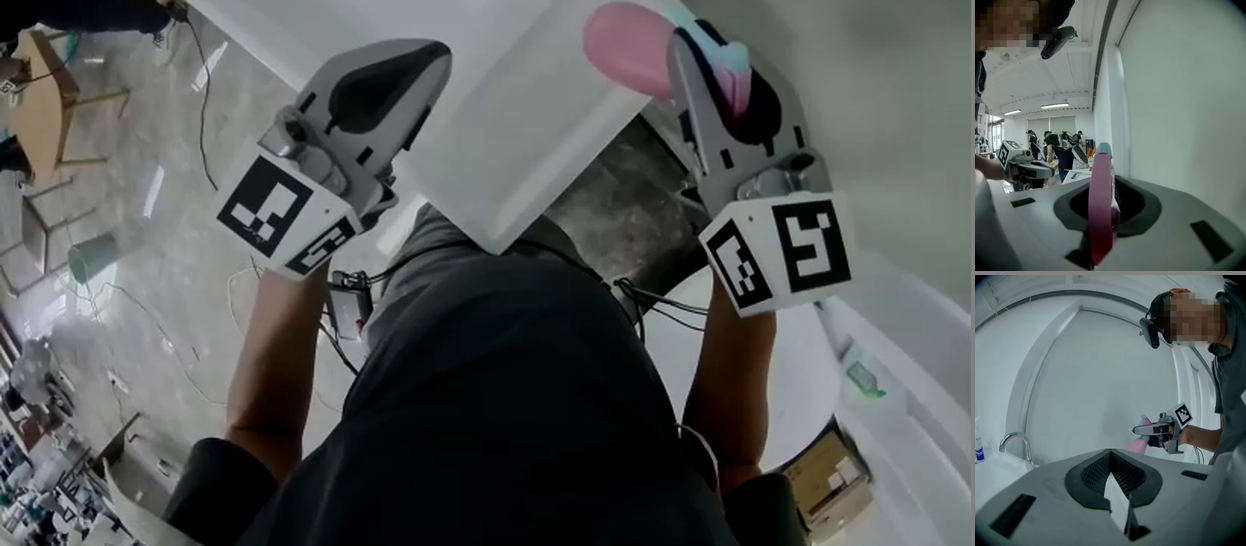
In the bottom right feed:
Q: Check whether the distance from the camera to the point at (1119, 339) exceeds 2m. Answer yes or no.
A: No.
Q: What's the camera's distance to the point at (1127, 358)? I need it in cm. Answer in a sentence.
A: The distance between the lens and the point at (1127, 358) is 68.5cm.
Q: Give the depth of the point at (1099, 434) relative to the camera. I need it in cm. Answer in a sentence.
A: The estimated depth of the point at (1099, 434) from the camera is 57.7cm.
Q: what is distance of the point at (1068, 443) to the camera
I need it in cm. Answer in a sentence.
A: The point at (1068, 443) has a depth from the camera of 51.2cm.
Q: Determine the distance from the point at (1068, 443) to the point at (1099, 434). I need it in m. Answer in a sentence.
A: Measured in 3D, the distance from the point at (1068, 443) to the point at (1099, 434) is 0.244m.
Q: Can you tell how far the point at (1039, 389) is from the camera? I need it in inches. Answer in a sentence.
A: The point at (1039, 389) is at a depth of 18.6in.
